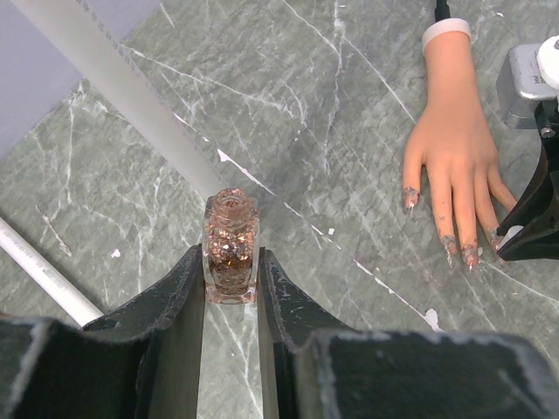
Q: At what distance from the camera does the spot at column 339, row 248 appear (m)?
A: 0.402 m.
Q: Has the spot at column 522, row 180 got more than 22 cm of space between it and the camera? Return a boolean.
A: True
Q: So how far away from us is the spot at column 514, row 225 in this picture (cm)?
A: 31.5 cm.
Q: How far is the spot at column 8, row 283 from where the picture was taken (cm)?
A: 46.1 cm.
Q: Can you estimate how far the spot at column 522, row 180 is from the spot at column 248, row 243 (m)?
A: 0.360 m.
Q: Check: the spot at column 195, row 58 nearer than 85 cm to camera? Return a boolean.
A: True
